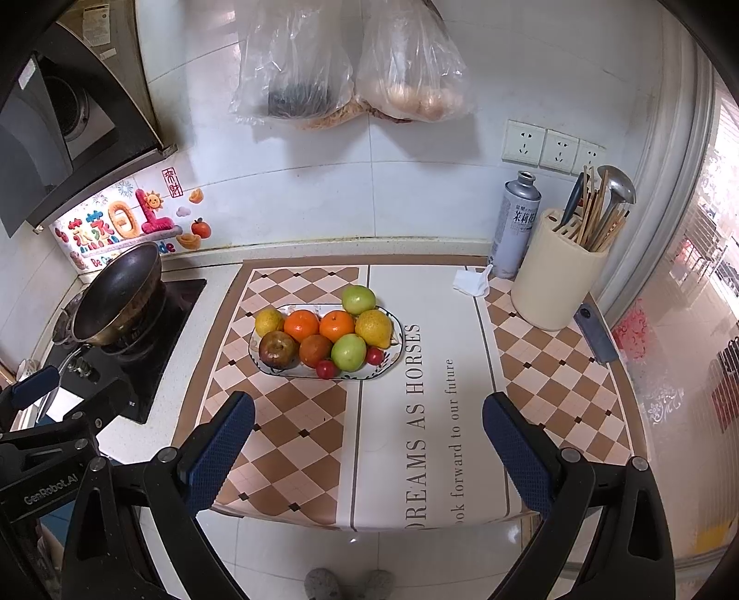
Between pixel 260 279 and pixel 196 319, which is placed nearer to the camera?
pixel 196 319

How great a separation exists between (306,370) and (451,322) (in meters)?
0.28

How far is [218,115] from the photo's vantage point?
0.40m

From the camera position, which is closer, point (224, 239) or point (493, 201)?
point (493, 201)

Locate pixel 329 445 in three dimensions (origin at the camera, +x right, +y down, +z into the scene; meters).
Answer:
(-0.058, 0.198, 0.394)

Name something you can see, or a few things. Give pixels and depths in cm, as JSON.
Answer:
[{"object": "cream utensil holder", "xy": [554, 268], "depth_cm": 40.8}, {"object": "crumpled tissue", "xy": [474, 282], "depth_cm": 58.2}, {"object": "dark reddish apple", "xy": [278, 349], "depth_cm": 43.8}, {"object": "knife", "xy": [596, 335], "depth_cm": 47.1}, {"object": "grey spray can", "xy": [515, 226], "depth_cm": 49.8}, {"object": "oval patterned plate", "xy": [393, 358], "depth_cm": 46.0}]

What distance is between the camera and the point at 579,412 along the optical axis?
14.93 inches

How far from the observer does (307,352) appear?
1.450ft

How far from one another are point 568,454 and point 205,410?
52.5 centimetres

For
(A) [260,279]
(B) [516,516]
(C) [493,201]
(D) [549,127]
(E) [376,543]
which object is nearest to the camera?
(B) [516,516]

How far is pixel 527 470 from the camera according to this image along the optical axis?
7.3 cm

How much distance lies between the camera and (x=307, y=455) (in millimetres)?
383

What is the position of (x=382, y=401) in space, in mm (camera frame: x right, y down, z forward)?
(23, 140, 437)

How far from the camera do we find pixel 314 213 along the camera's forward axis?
1.962 ft

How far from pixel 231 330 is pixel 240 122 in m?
0.43

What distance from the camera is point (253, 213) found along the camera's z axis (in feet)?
1.95

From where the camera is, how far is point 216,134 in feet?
1.43

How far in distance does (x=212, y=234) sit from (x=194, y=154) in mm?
226
